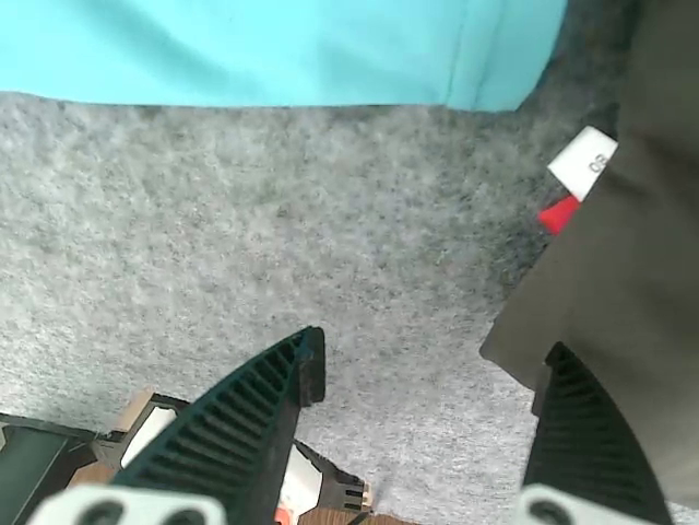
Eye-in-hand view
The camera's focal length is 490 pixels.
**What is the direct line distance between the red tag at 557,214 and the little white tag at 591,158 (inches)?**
Around 0.9in.

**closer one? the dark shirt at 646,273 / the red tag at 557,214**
The dark shirt.

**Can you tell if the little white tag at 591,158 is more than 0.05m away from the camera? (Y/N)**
Y.

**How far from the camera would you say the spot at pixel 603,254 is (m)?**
Around 0.121m.

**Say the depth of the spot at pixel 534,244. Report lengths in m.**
Around 0.155m.

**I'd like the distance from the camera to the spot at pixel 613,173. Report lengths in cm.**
Around 11.8cm.

